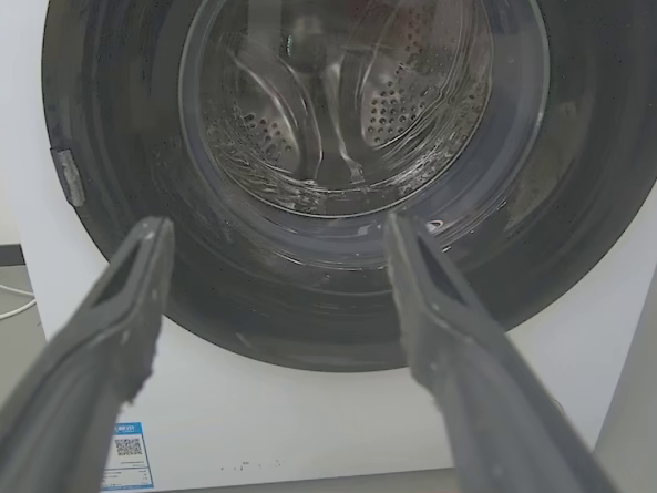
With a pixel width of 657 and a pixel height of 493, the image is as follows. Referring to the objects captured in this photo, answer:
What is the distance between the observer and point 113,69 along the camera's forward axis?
1.246 feet

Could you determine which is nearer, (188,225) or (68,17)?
(68,17)

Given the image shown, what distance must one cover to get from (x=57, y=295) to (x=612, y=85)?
513mm

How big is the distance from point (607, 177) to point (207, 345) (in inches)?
15.63

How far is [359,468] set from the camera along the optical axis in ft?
2.211

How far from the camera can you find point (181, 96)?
1.407 ft

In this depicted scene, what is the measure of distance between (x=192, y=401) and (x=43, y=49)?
1.253 feet

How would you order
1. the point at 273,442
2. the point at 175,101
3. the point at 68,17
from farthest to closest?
the point at 273,442
the point at 175,101
the point at 68,17

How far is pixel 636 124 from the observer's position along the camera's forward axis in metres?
0.442

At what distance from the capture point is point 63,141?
0.391m

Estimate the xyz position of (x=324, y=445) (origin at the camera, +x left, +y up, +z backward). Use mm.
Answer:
(7, -228, -645)

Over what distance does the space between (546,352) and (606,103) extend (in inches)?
11.29

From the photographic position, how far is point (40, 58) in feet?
1.263

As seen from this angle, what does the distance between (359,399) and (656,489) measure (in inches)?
15.84

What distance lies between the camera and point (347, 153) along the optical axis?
0.522 metres

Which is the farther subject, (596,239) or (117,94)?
(596,239)

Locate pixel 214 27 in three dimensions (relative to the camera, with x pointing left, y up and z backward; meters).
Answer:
(0.091, 0.175, -0.414)

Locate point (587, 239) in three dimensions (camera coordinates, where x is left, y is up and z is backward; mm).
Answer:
(-226, 7, -490)

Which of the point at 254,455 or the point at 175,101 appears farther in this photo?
the point at 254,455

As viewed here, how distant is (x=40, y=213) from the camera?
452 mm

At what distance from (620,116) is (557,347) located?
271 millimetres

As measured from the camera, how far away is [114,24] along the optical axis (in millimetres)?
364

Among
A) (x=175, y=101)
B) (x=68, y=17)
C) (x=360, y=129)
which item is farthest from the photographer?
(x=360, y=129)
